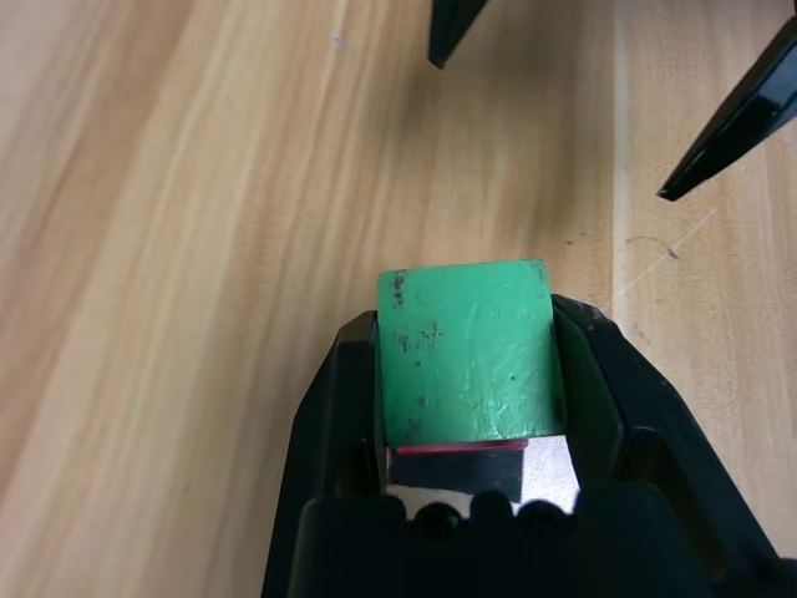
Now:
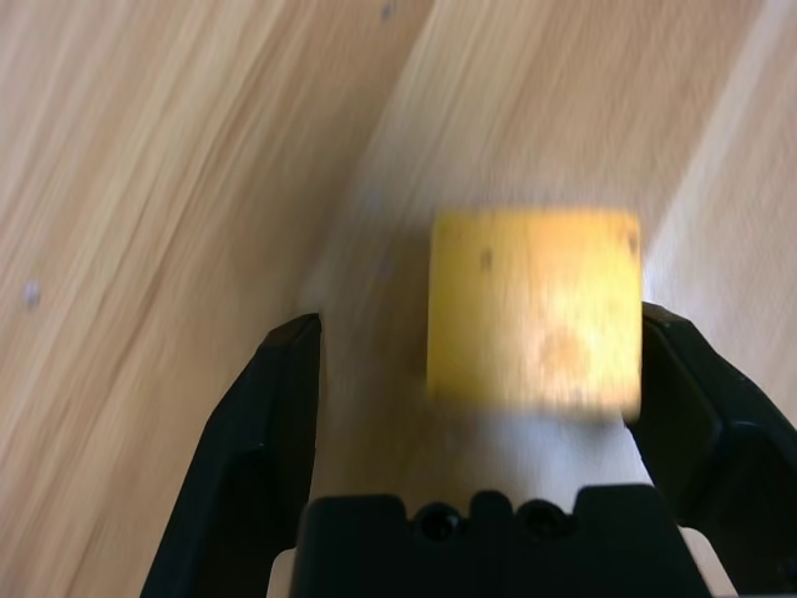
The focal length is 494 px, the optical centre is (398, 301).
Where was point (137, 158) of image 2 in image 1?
out of view
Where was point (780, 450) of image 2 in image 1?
on the gripper
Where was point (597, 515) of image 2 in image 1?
on the gripper
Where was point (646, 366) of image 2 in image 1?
on the gripper
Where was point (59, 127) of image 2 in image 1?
out of view
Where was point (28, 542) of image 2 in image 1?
out of view
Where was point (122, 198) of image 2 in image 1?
out of view
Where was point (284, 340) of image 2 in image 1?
on the gripper
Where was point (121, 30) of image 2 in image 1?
out of view
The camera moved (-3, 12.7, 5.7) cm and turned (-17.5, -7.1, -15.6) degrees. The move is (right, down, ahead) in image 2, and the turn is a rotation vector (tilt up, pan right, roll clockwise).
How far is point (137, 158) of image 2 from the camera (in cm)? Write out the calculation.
Same point in image 1: out of view, so can't triangulate
Estimated depth ≈ 14.1 cm
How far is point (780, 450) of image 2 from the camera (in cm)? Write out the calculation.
Same point in image 1: it moves with the camera, so can't triangulate
Estimated depth ≈ 6.9 cm
